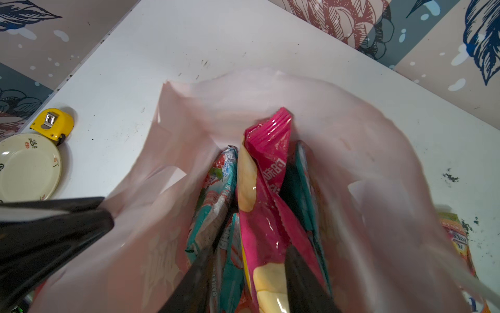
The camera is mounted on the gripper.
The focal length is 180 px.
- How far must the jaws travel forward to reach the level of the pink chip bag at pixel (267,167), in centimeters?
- About 6.0 cm.
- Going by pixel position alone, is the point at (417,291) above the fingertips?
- No.
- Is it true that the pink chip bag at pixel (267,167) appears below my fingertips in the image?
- No.
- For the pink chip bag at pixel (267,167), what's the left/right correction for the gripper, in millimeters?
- 17 mm right.
